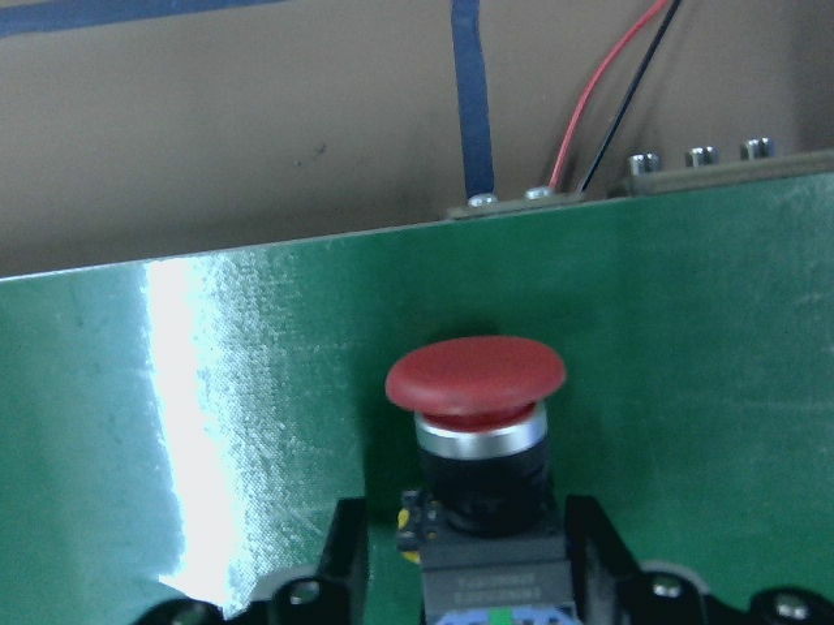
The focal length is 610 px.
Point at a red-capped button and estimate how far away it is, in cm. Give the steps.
Position in the image: (473, 383)
Edge pixels: (386, 383), (562, 383)
Span in the image = 562 - 386 = 176 px
Actual span ~ 4.0 cm
Depth = focal length * actual span / span in the image = 610 * 4.0 / 176 = 13.9 cm
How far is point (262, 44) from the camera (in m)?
0.214
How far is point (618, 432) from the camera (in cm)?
15.6
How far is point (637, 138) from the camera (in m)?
0.212
